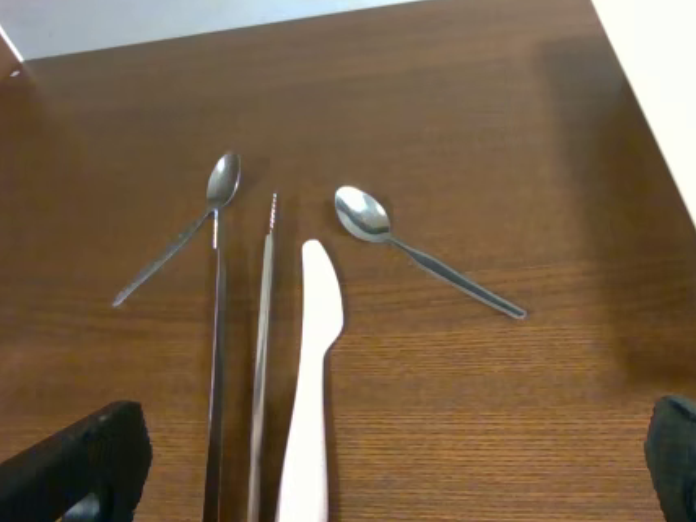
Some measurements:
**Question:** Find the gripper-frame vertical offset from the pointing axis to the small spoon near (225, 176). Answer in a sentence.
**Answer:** You'd move 52mm down.

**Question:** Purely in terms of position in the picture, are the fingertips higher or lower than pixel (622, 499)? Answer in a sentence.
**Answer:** The fingertips are higher in the picture.

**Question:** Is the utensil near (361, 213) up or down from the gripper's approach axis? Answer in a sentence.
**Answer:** Move down.

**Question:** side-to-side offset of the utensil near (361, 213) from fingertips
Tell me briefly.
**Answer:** 25mm to the left or so.

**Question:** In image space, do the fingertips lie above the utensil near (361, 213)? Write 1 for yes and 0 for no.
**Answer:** 0.

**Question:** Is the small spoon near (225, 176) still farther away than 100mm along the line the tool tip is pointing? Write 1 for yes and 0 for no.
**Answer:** 1

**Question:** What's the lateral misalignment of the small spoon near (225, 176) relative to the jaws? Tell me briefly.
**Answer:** Around 127mm to the left.

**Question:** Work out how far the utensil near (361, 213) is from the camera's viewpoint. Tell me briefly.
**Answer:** Somewhere near 326mm.

